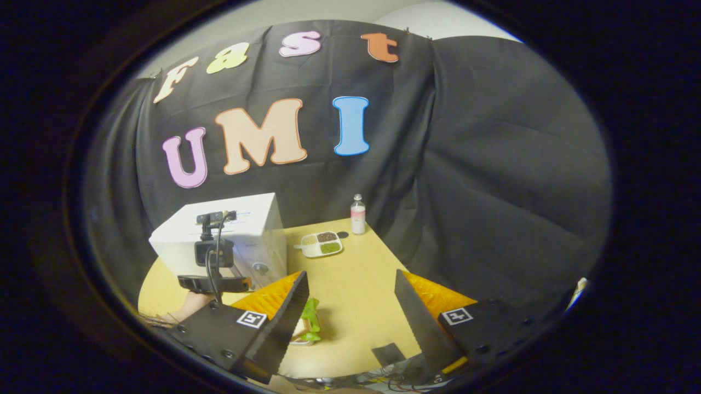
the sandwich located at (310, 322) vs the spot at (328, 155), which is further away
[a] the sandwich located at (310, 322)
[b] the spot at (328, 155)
[b]
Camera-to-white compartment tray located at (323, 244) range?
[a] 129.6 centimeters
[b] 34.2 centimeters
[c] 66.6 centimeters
[c]
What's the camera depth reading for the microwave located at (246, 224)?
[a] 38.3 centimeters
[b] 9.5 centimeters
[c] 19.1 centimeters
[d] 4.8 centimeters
[a]
